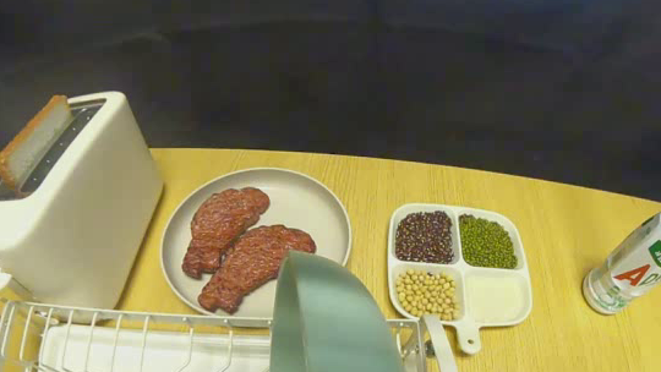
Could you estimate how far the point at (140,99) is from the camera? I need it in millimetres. 571 millimetres
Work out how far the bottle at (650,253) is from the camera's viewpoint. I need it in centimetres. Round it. 29 centimetres
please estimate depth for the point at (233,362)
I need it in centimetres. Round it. 30 centimetres
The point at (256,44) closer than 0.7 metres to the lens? yep
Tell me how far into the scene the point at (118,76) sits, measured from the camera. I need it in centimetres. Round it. 54 centimetres
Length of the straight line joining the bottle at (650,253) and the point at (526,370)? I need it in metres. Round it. 0.18 metres
